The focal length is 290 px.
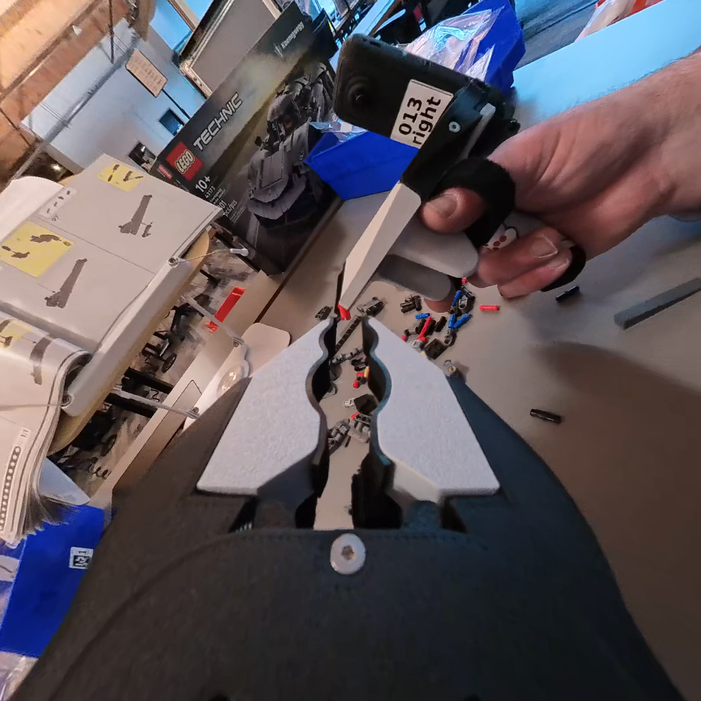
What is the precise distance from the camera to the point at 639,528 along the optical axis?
14.6cm

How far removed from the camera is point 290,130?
0.550 metres

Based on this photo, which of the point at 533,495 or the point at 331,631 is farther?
the point at 533,495

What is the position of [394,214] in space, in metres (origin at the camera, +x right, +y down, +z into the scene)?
(0.021, -0.065, 0.140)

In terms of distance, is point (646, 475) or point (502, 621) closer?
point (502, 621)

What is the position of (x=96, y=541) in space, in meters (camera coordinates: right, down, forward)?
(-0.409, 0.309, 0.474)

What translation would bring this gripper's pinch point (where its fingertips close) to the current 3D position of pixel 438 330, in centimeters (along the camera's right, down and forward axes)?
(8.4, -0.3, 13.1)

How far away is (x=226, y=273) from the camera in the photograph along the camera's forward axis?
153.70 inches

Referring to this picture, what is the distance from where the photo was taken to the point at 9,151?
489.5 centimetres

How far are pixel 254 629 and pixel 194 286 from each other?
4.732 meters

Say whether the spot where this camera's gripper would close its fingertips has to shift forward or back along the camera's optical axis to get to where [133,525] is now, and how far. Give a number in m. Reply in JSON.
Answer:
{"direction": "back", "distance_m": 0.095}

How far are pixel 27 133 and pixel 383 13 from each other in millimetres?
6604

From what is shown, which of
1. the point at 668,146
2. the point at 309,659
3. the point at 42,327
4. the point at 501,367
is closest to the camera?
the point at 309,659

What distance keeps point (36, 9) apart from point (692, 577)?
7688 millimetres

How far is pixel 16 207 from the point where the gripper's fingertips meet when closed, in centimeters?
53.9

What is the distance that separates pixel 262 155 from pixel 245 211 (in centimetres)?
10.4

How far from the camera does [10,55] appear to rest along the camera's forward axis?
4073 mm

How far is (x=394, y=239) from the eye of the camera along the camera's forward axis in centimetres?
14.1

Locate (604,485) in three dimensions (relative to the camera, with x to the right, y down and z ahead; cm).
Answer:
(13.9, 7.4, 16.1)

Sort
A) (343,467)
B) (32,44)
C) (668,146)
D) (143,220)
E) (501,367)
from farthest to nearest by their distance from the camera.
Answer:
(32,44), (143,220), (343,467), (501,367), (668,146)

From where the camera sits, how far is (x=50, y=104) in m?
4.866

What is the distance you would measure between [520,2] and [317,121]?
3375mm

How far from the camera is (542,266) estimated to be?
17.1 centimetres

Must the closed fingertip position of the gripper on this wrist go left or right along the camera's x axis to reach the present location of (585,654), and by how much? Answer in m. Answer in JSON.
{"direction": "right", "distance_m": 0.031}

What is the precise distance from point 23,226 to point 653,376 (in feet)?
2.115

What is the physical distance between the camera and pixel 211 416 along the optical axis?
0.081 metres
